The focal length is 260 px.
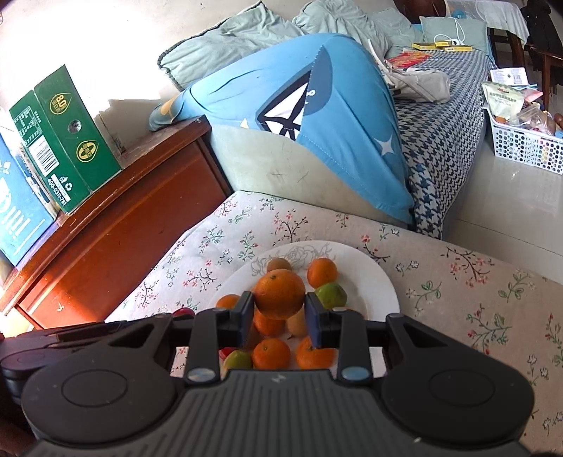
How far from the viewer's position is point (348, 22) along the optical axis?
0.770 metres

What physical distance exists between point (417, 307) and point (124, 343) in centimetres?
22.1

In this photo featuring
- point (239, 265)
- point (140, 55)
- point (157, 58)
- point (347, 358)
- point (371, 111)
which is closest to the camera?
point (347, 358)

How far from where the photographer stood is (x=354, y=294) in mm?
233

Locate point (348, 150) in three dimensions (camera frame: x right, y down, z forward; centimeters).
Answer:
(7.2, -8.6, 24.8)

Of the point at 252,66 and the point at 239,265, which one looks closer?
the point at 252,66

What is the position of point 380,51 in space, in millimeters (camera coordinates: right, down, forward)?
(466, -834, 900)

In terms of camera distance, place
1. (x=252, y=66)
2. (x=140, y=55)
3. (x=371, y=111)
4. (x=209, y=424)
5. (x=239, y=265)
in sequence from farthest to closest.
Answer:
(x=140, y=55), (x=239, y=265), (x=252, y=66), (x=371, y=111), (x=209, y=424)

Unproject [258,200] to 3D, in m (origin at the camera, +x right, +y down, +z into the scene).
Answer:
(-0.031, -0.057, 0.419)

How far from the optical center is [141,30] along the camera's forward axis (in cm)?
54.7

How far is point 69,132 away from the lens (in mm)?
255

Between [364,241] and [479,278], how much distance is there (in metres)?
0.132

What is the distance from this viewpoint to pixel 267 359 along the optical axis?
0.198 m

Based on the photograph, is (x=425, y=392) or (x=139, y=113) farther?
(x=139, y=113)

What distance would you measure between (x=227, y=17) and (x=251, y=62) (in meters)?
0.740

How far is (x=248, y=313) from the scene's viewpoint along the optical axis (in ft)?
0.375

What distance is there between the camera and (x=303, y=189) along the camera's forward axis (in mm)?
354

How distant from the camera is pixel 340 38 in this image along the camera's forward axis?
0.635 feet

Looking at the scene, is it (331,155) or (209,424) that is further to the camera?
(331,155)

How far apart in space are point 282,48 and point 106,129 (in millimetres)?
607

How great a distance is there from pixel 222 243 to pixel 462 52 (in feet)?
4.904

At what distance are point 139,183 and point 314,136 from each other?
0.278 metres

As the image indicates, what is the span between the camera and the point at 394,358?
0.069 metres
